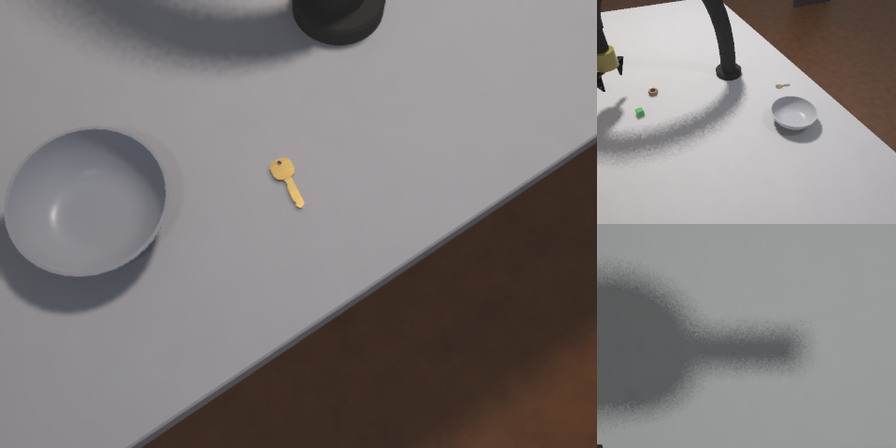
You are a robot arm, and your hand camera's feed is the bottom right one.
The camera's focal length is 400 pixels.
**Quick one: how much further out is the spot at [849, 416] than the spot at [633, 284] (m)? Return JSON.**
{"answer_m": 0.026}

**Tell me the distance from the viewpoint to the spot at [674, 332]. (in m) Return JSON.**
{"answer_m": 0.171}

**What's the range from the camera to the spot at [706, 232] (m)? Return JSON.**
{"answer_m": 0.151}

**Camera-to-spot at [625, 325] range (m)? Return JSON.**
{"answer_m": 0.170}

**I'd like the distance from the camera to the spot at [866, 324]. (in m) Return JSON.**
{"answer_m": 0.166}

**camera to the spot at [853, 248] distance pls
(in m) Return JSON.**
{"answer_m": 0.152}

